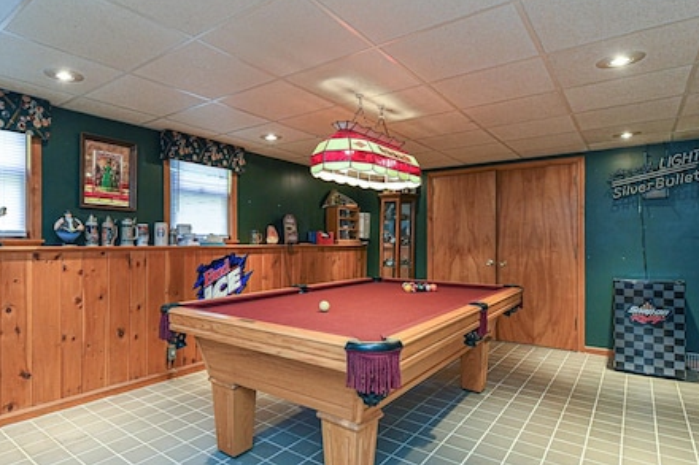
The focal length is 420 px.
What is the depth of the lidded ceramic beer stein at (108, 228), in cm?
379.5
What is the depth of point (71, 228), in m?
3.516
